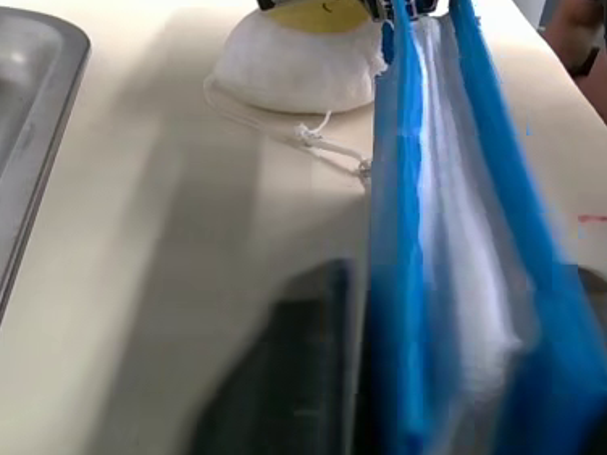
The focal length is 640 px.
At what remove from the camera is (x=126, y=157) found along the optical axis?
252mm

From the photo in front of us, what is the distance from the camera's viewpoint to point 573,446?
0.063 meters

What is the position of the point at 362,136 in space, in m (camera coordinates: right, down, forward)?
(0.025, -0.039, 0.270)

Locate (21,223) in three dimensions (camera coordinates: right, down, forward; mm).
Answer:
(-78, -1, 186)

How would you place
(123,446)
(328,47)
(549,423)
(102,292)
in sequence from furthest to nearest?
1. (328,47)
2. (102,292)
3. (123,446)
4. (549,423)

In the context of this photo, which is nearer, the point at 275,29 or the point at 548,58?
the point at 275,29

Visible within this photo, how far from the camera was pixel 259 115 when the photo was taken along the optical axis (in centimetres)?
28.0

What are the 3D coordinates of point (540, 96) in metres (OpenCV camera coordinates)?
(0.127, -0.071, 0.329)

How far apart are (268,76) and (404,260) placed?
19.6 cm

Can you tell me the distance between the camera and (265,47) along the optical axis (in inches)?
10.28

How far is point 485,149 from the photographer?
0.317 ft

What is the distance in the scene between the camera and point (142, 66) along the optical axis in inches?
12.64

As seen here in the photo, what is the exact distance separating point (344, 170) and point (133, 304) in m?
0.101

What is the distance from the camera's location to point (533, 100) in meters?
0.322

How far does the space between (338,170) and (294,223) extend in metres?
0.040

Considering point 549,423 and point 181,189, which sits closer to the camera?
point 549,423

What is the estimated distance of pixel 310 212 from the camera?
227 millimetres

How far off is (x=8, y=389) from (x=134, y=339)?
0.031m

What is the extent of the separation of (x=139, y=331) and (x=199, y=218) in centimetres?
5.5

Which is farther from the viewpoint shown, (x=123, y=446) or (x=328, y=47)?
(x=328, y=47)

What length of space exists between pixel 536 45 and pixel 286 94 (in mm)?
218

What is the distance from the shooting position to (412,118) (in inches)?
4.11

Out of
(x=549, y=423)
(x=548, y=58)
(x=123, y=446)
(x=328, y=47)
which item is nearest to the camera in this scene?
(x=549, y=423)
